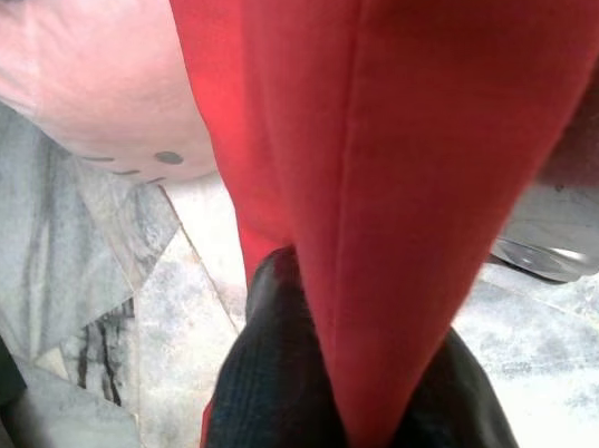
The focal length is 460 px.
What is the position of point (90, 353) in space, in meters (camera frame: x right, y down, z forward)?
(-0.379, 0.236, 0.815)

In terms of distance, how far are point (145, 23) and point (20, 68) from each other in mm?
139

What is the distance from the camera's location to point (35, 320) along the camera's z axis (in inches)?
33.55

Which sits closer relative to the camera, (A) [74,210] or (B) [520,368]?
(B) [520,368]

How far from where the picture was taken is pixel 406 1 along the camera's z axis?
0.201 feet

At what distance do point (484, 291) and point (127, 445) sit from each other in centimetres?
67.3

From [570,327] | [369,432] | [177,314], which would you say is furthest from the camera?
[177,314]

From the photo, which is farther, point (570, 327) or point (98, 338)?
point (98, 338)

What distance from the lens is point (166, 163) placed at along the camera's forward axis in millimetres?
602

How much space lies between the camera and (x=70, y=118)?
491 millimetres

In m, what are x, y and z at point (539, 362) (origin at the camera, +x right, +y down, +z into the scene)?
(0.323, 0.187, 0.597)

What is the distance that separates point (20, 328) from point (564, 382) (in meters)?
0.934

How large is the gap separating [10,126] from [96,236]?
0.897 feet

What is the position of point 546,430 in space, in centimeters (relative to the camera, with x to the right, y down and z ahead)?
(33.8, 28.4, 60.5)

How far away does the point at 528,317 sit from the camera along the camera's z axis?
1.957 ft

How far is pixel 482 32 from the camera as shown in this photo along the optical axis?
64 millimetres

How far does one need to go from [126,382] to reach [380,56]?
855 mm

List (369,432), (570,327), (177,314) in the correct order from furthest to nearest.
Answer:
1. (177,314)
2. (570,327)
3. (369,432)

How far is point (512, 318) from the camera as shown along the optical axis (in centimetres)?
60.2

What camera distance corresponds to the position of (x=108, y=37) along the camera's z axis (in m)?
0.433

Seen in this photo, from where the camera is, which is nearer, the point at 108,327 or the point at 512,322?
the point at 512,322

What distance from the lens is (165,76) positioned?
18.31 inches

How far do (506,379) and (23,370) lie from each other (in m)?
0.863
